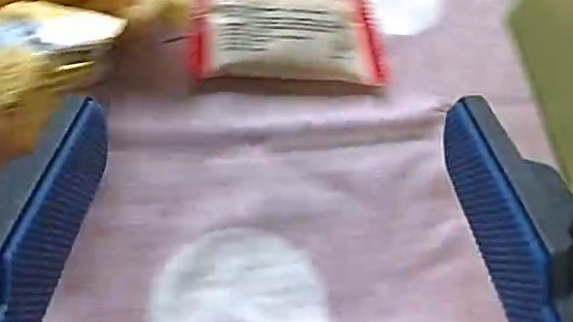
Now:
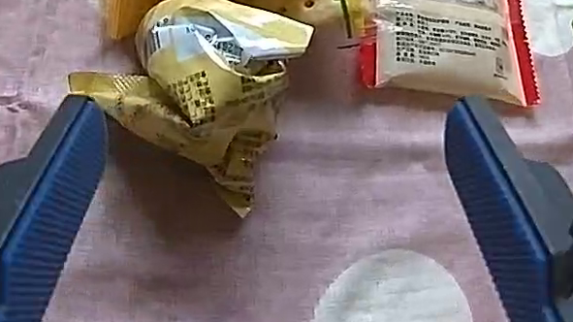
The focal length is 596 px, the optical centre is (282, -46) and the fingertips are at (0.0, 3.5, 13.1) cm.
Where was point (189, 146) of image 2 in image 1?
[11, 133]
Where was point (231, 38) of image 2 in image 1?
[38, 35]
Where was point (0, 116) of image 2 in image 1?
out of view
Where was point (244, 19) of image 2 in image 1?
[59, 19]
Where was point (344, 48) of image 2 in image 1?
[172, 41]
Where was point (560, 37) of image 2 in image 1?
[417, 16]
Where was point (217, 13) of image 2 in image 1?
[36, 14]
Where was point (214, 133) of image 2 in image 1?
[26, 118]
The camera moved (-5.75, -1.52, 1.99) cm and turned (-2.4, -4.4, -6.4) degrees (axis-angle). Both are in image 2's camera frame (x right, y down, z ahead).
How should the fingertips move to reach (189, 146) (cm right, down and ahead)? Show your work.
In image 1: (11, 133)
Lens distortion: too large to triangulate
Estimated depth ~ 17.9 cm
Right of the camera ~ -2.9 cm
Down from the camera ~ 6.1 cm
Offset = (right, down, depth) - fingertips = (-2.9, 6.1, 17.9) - (0.0, 3.5, 13.1) = (-2.9, 2.6, 4.8) cm
Between the fingers? no
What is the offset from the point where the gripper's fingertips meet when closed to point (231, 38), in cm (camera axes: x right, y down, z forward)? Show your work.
In image 1: (38, 35)
Lens distortion: too large to triangulate
Estimated depth ~ 19.0 cm
Right of the camera = (x - centre x) * depth / focal length = (231 - 282) * 19.0 / 596 = -1.6 cm
Down from the camera = (y - centre y) * depth / focal length = (38 - (-46)) * 19.0 / 596 = 2.7 cm
Offset = (right, down, depth) - fingertips = (-1.6, 2.7, 19.0) - (0.0, 3.5, 13.1) = (-1.6, -0.8, 5.9) cm
Between the fingers? no
